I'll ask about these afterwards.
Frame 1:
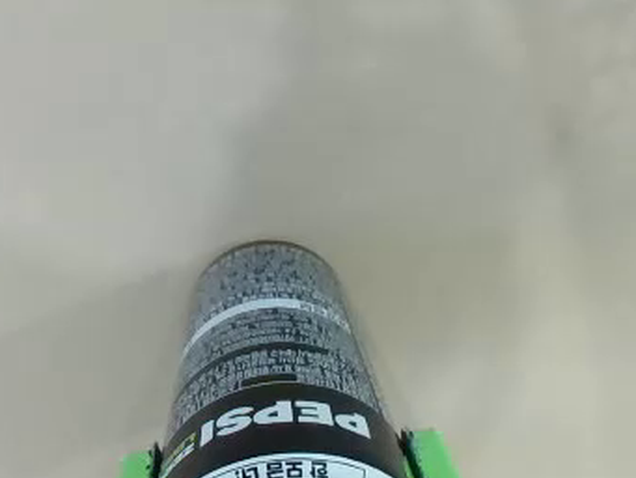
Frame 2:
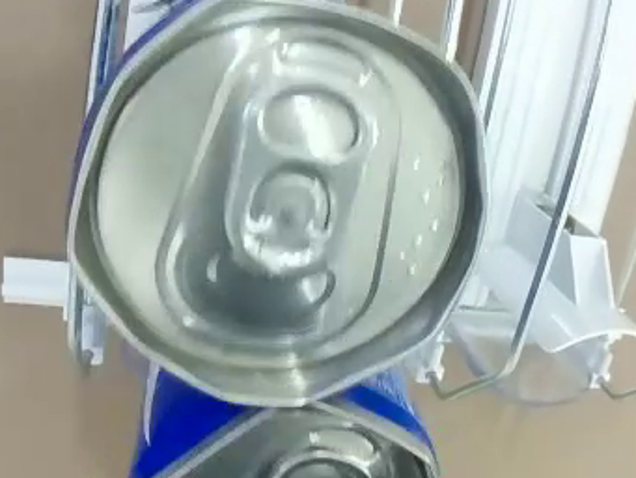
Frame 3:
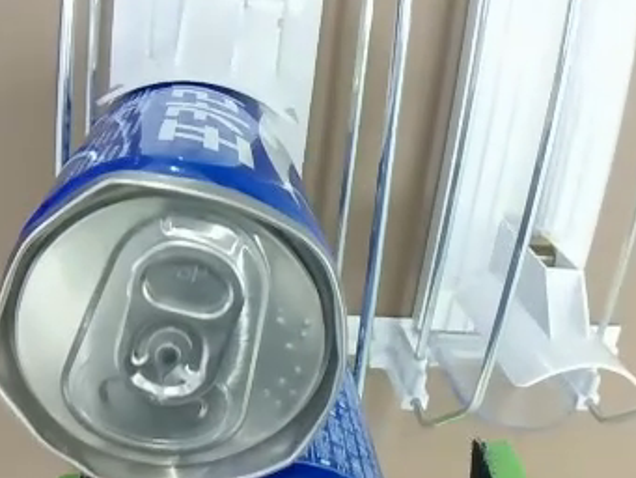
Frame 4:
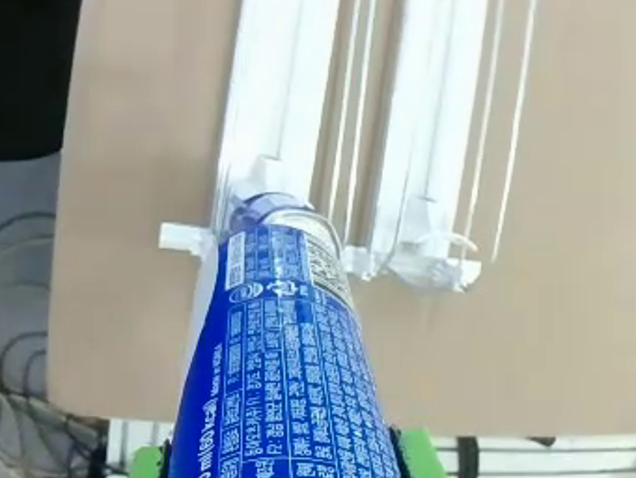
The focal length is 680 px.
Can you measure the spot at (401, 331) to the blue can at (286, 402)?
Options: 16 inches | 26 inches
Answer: 16 inches
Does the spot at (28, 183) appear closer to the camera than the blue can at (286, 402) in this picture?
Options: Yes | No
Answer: No
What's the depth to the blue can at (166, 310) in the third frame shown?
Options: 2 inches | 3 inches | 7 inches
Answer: 3 inches
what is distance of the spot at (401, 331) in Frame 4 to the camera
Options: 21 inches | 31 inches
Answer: 21 inches
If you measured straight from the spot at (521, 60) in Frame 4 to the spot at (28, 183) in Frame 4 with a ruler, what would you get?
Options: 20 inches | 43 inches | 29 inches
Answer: 43 inches
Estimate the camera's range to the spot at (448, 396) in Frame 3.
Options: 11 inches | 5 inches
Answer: 11 inches
